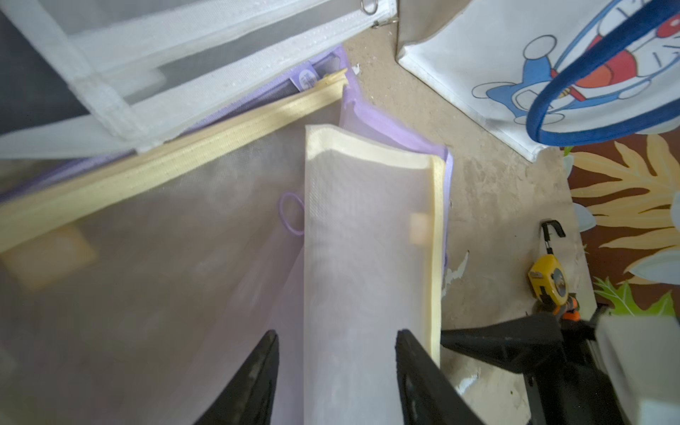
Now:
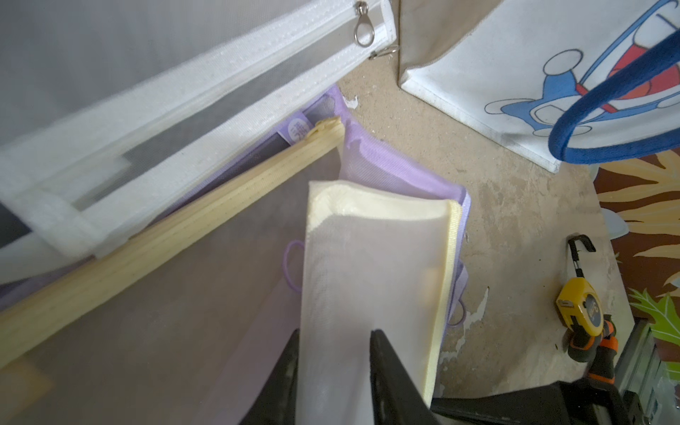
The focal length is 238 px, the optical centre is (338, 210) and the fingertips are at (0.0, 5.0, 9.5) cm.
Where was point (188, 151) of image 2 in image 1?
[217, 74]
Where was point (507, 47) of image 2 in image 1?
[493, 29]
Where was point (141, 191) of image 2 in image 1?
[178, 99]
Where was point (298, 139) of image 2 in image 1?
[307, 88]
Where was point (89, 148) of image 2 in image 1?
[139, 52]
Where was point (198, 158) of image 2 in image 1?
[225, 82]
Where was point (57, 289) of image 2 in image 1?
[106, 171]
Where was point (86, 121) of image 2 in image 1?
[137, 29]
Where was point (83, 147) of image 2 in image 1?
[135, 50]
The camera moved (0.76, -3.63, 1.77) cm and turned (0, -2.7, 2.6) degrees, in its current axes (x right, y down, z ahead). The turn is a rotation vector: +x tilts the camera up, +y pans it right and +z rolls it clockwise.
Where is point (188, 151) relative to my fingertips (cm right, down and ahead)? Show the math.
Match in image 1: (217, 74)
Lens distortion: small, but non-square pixels can throw off triangulation
Depth ≈ 10.2 cm
Right of the camera = (x − centre x) × depth ÷ focal length = (188 − 338) × 10.2 ÷ 238 = -6.4 cm
Down from the camera = (y − centre y) × depth ÷ focal length = (151 − 210) × 10.2 ÷ 238 = -2.5 cm
Offset = (right, down, depth) − fingertips = (-6.4, -2.5, 10.2) − (0.0, 5.0, 9.5) = (-6.4, -7.5, 0.7) cm
Between the fingers? no
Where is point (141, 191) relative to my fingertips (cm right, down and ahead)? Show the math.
Match in image 1: (178, 99)
Lens distortion: small, but non-square pixels can throw off triangulation
Depth ≈ 9.2 cm
Right of the camera = (x − centre x) × depth ÷ focal length = (141 − 338) × 9.2 ÷ 238 = -7.6 cm
Down from the camera = (y − centre y) × depth ÷ focal length = (191 − 210) × 9.2 ÷ 238 = -0.7 cm
Offset = (right, down, depth) − fingertips = (-7.6, -0.7, 9.2) − (0.0, 5.0, 9.5) = (-7.6, -5.7, -0.3) cm
Between the fingers? no
